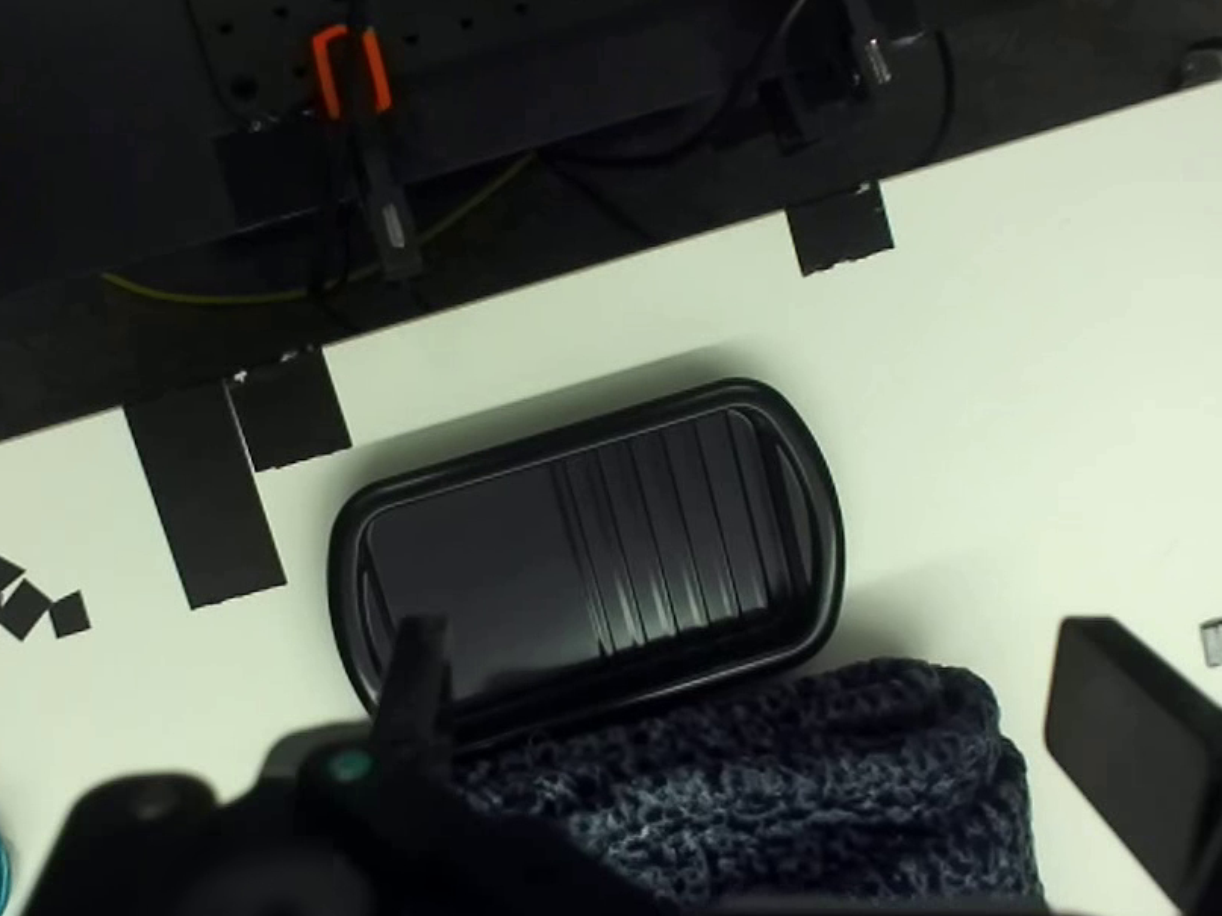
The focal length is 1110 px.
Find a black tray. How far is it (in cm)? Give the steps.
Location: (617, 548)
Endpoints: (338, 645), (835, 500)
Size in pixels = sqrt((835 - 338)**2 + (645 - 500)**2) = 518 px
True size ~ 26.3 cm
Depth = focal length * true size / size in pixels = 1110 * 26.3 / 518 = 56.4 cm
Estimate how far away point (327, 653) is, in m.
0.58
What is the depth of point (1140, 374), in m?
0.58
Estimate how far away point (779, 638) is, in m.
0.58
